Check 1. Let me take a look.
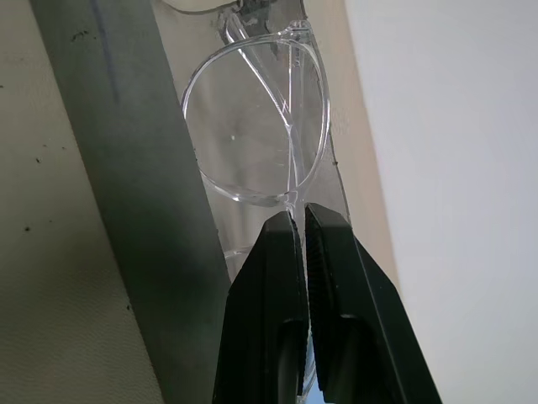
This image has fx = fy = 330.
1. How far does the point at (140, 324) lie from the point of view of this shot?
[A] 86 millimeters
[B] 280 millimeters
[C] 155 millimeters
[A] 86 millimeters
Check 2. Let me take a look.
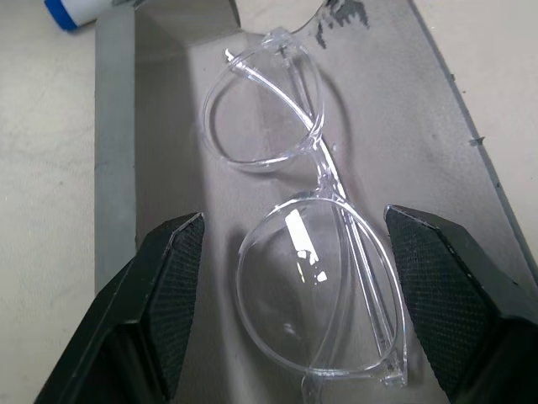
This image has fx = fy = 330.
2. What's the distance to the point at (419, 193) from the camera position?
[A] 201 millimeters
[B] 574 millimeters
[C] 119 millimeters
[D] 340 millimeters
[C] 119 millimeters
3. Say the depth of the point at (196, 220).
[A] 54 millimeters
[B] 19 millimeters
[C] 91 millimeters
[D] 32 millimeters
[C] 91 millimeters
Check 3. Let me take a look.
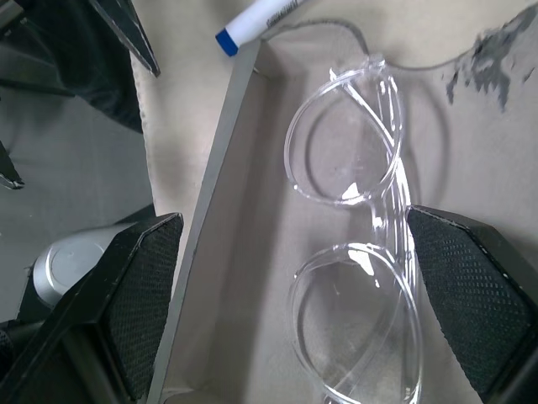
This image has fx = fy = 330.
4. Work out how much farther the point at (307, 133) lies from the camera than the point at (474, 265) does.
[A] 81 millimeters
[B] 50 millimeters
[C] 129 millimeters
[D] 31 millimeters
[A] 81 millimeters
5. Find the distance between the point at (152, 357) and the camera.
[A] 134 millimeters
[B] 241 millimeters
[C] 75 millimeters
[C] 75 millimeters
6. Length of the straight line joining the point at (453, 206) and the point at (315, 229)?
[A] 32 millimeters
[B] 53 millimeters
[B] 53 millimeters
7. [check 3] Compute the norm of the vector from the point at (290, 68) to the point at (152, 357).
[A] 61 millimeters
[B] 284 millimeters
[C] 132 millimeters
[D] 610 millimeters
[C] 132 millimeters
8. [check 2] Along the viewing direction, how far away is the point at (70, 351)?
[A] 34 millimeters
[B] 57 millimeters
[B] 57 millimeters
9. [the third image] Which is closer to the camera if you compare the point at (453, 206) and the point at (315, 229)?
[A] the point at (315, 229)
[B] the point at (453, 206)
[B] the point at (453, 206)
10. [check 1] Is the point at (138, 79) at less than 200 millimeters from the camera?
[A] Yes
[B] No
[A] Yes
